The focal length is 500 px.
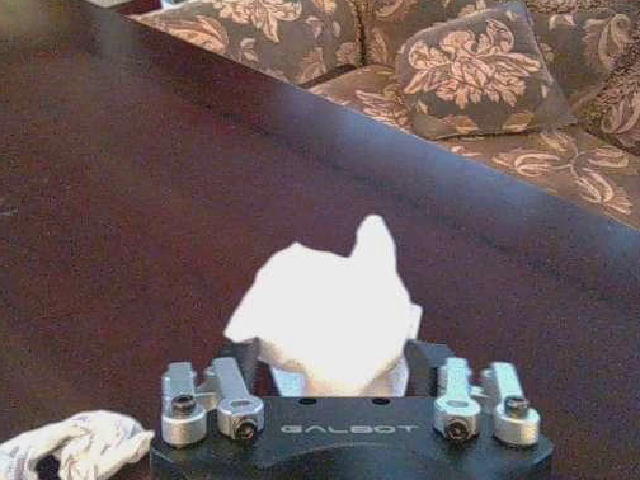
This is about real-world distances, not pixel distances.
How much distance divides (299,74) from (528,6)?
22.78 inches

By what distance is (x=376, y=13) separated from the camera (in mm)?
1330

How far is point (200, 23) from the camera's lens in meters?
1.070

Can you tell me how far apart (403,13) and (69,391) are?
1.302m

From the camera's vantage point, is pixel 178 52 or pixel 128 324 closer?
pixel 128 324

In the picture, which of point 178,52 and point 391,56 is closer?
point 178,52

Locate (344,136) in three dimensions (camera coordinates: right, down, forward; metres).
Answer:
(0.018, -0.077, 0.371)

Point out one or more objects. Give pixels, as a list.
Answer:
- tissue (333,314)

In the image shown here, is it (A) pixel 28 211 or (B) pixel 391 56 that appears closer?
(A) pixel 28 211

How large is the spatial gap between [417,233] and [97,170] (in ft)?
0.688

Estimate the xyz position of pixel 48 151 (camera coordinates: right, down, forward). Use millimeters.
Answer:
(-185, -60, 333)

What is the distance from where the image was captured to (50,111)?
0.369 metres

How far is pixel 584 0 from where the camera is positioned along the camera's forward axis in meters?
1.169

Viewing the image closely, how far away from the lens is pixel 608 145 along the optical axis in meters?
1.111

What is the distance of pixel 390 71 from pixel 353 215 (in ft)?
3.752

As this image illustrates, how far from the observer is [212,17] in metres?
1.097

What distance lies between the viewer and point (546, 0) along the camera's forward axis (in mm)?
1211

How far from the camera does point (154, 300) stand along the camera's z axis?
24.9cm
